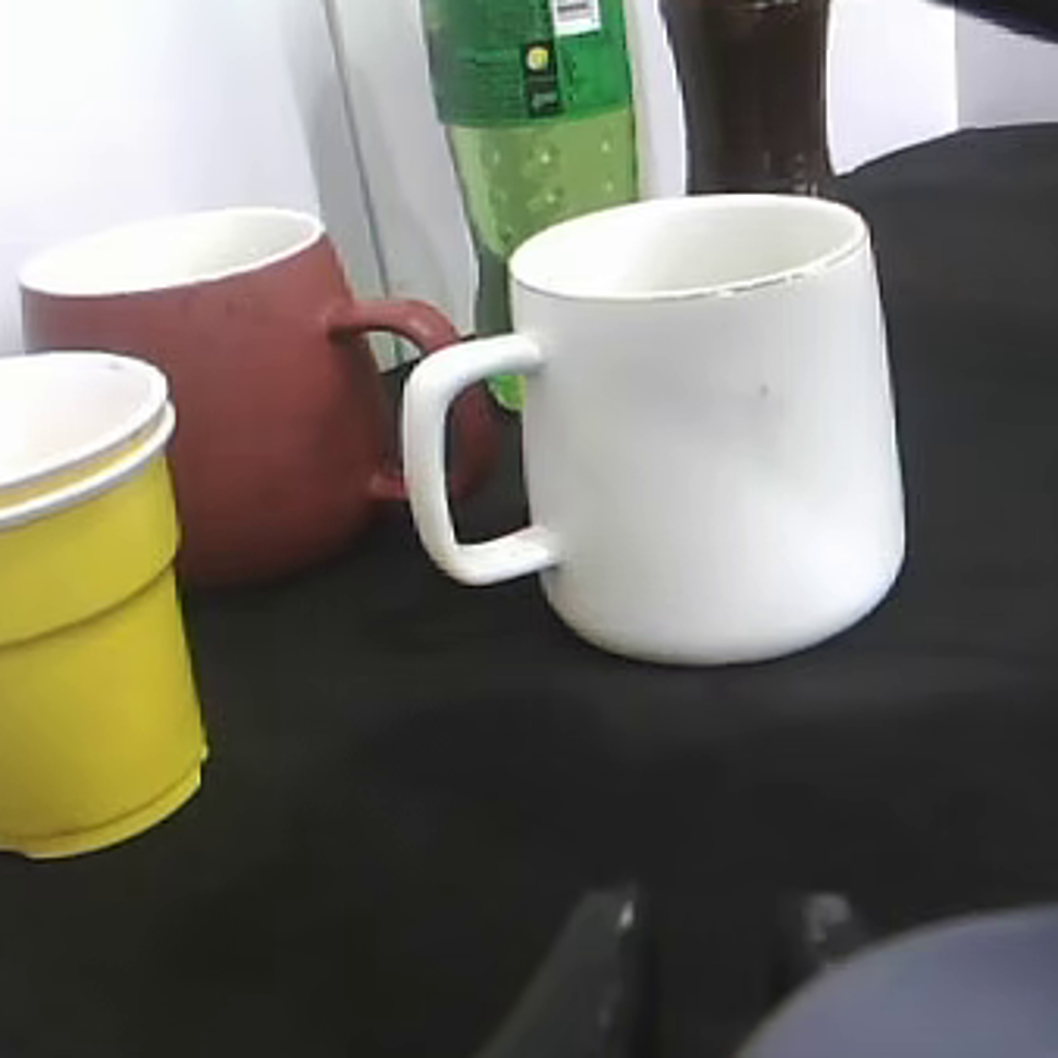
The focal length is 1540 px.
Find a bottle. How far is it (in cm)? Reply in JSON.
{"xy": [749, 26], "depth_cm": 53.5}
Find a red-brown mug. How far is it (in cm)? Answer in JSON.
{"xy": [233, 298], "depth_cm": 37.8}
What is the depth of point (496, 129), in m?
0.463
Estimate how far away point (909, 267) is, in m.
0.596
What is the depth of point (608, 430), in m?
0.329
